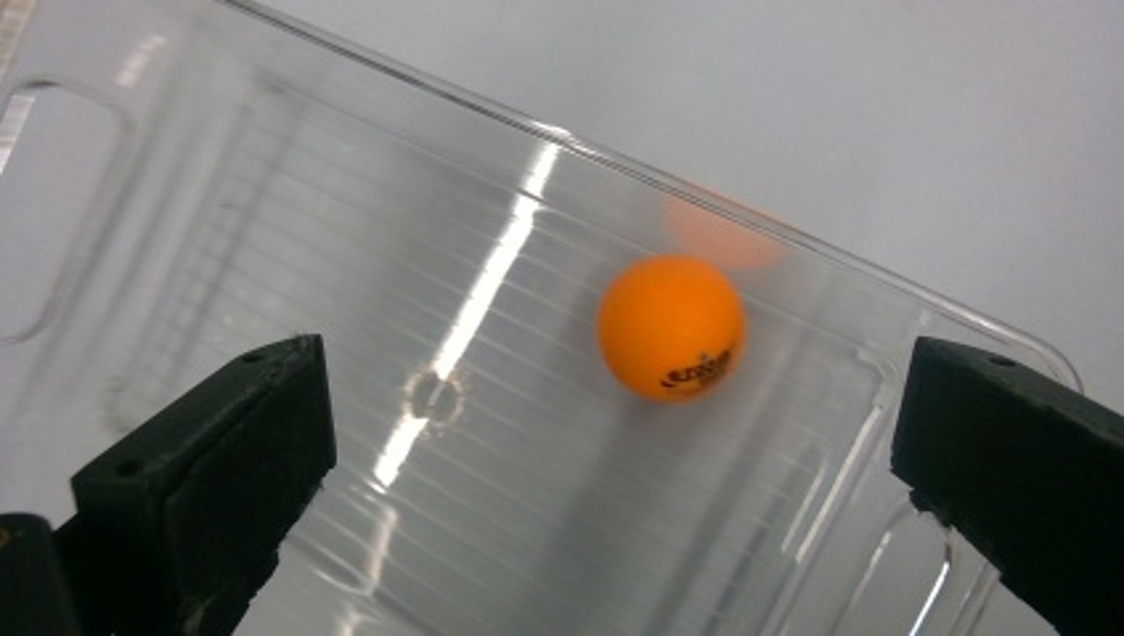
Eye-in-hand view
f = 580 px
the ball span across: 3.9 centimetres.
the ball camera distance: 14.4 centimetres.
